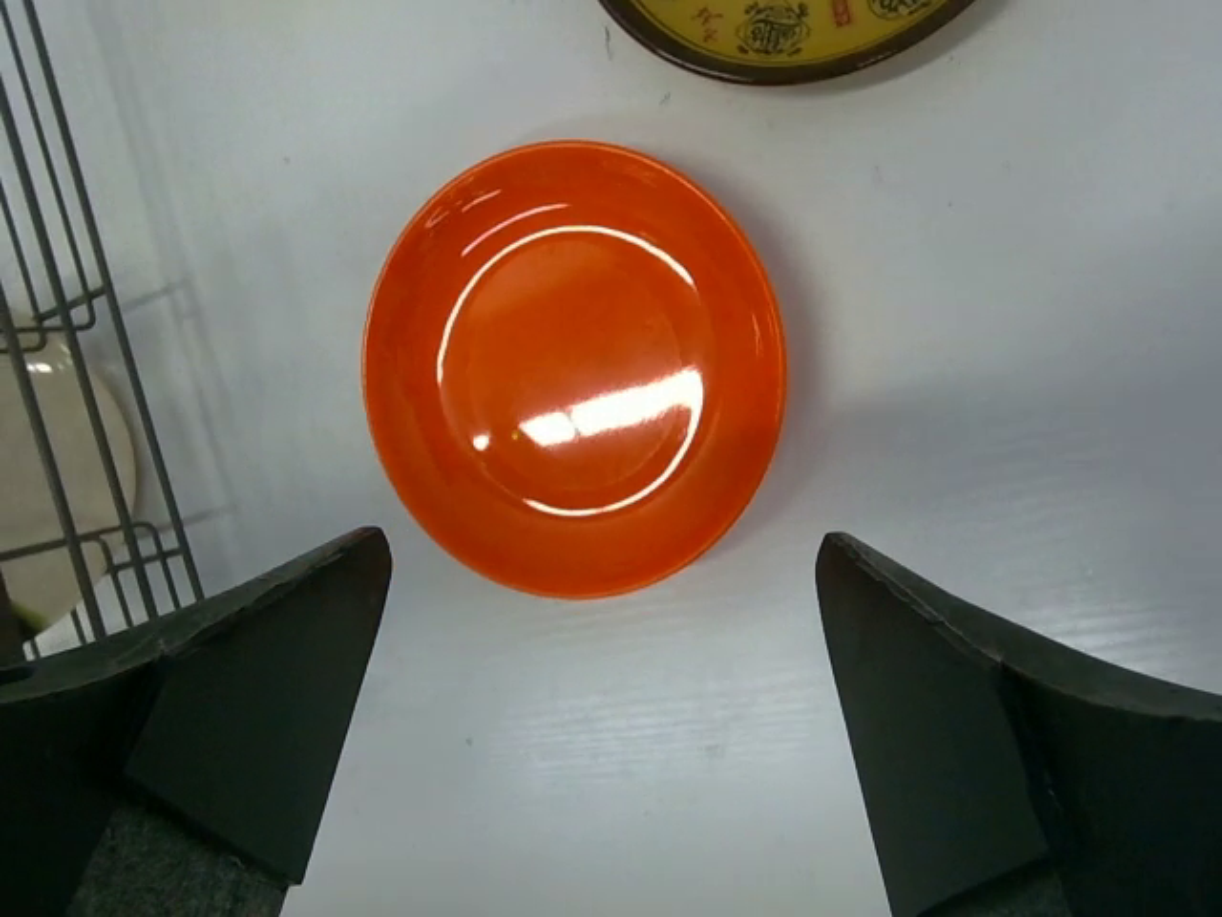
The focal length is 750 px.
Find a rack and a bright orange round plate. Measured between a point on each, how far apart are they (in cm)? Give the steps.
Rack: at (58, 297), depth ≈ 30.8 cm
Bright orange round plate: at (575, 348), depth ≈ 26.2 cm
Difference in the image plane ≈ 22.0 cm
Depth difference = 30.8 - 26.2 = 4.6 cm
Distance = sqrt(difference in the image plane^2 + depth difference^2) = sqrt(22.0^2 + 4.6^2) = 22.5 cm
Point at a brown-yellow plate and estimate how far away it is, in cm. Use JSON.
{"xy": [766, 42], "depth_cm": 23.3}
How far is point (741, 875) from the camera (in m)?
0.274
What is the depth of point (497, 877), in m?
0.304
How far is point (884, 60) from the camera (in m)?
0.230
